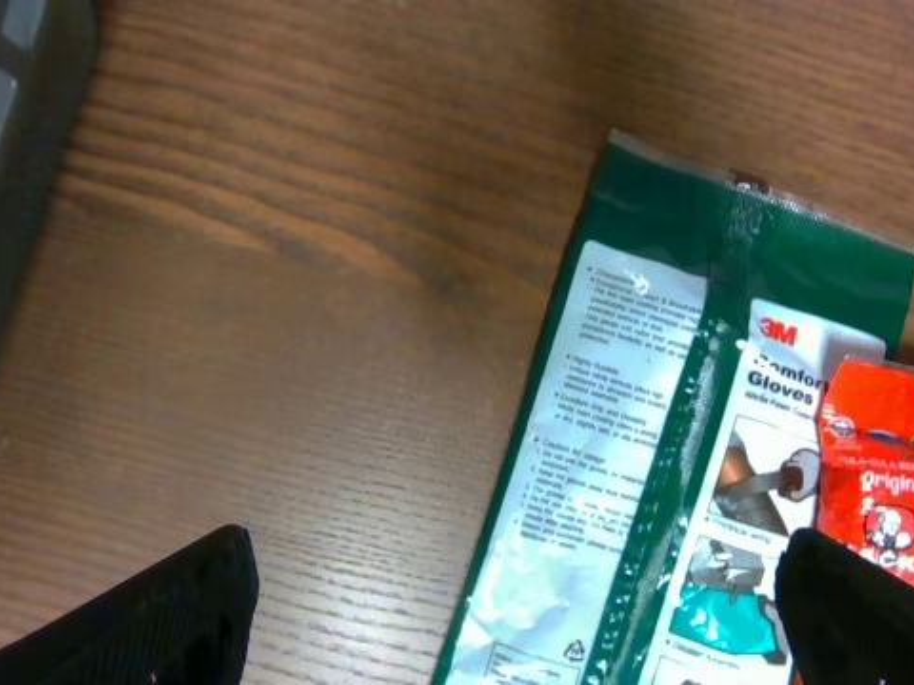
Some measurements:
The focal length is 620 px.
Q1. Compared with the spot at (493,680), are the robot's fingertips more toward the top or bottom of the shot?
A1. top

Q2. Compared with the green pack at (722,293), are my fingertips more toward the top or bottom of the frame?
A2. bottom

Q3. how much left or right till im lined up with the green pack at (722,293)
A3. right: 3.4in

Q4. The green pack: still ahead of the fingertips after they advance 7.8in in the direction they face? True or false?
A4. false

